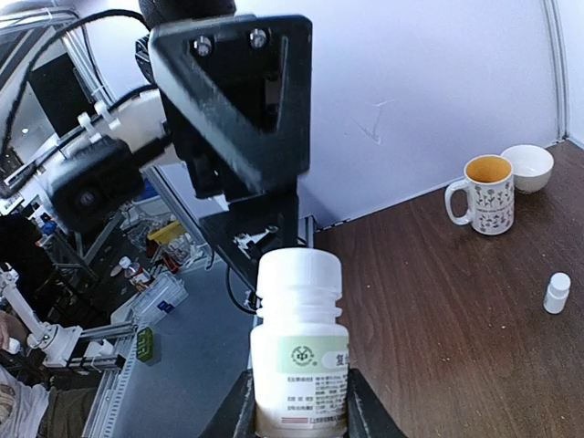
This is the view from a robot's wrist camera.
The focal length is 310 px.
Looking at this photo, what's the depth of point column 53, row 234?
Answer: 104.5 inches
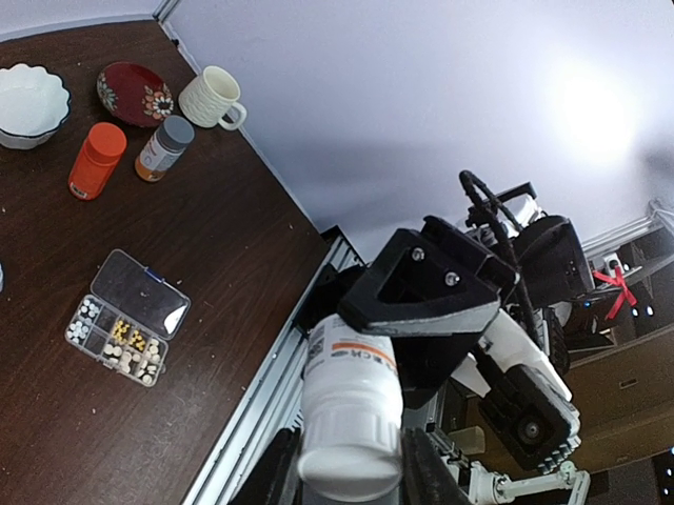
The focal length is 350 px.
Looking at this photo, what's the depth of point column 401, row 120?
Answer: 26.8 inches
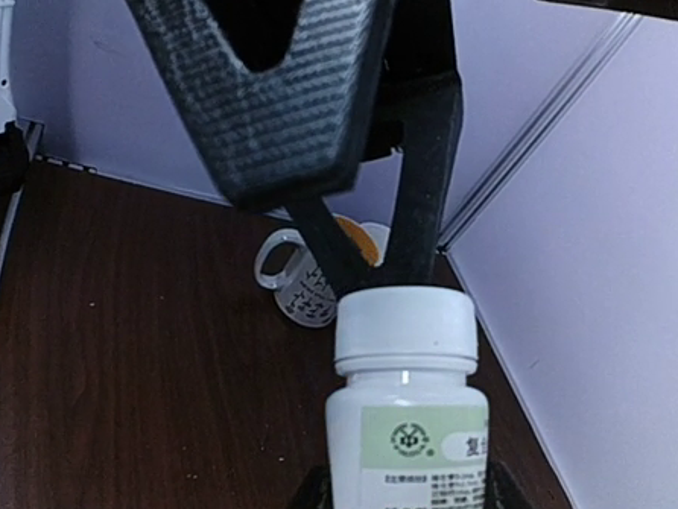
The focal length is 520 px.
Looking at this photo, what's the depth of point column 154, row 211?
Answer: 24.9 inches
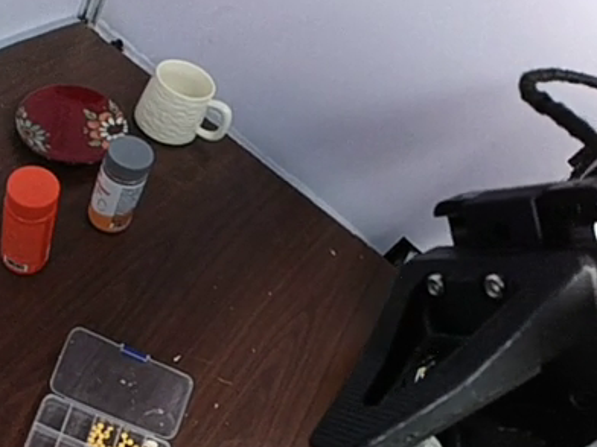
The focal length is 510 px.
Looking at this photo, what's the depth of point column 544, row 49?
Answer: 24.1 inches
